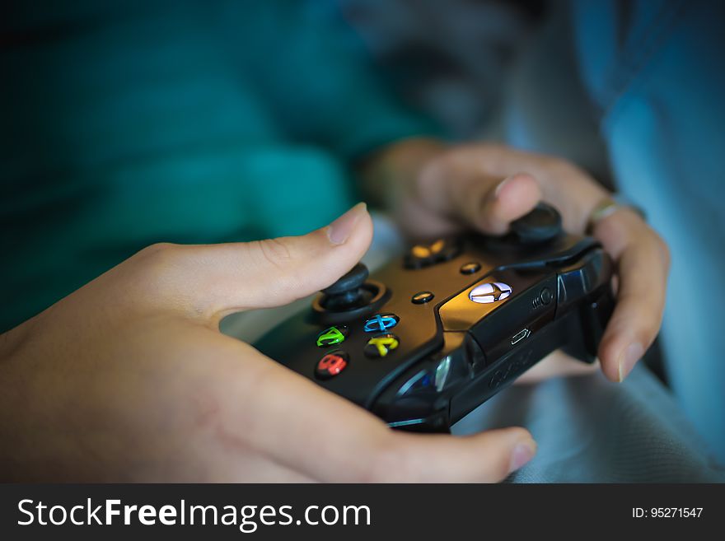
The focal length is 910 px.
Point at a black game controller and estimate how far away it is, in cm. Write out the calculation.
Pixel: (452, 320)
Opposite edges: (289, 367), (610, 273)
Apparent size = √((610 − 289)² + (367 − 273)²) = 334 px
Actual size ≈ 11.2 cm
Distance from the camera = focal length × actual size ÷ apparent size = 910 × 11.2 ÷ 334 = 30.5 cm
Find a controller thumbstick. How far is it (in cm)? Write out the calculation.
Pixel: (537, 226)
Opposite edges: (512, 235), (560, 216)
Apparent size = √((560 − 512)² + (235 − 216)²) = 52 px
Actual size ≈ 2.0 cm
Distance from the camera = focal length × actual size ÷ apparent size = 910 × 2.0 ÷ 52 = 35.0 cm
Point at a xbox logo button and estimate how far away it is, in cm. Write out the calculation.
Pixel: (489, 292)
Opposite edges: (468, 296), (510, 289)
Apparent size = √((510 − 468)² + (296 − 289)²) = 43 px
Actual size ≈ 1.4 cm
Distance from the camera = focal length × actual size ÷ apparent size = 910 × 1.4 ÷ 43 = 29.6 cm
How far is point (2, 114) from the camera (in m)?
0.396
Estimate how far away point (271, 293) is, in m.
0.295
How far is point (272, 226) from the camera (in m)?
0.412
